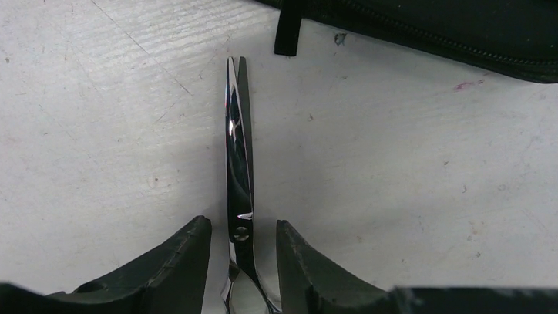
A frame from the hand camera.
Check whether the end effector's approach axis comes within 3 cm of the silver scissors @ (237, 119). True or false?

false

Robot, how far are your fingertips from the black case @ (515, 36)?

12.2 cm

how far ahead of the gripper tips is the silver scissors @ (237, 119) along its axis

2.3 cm

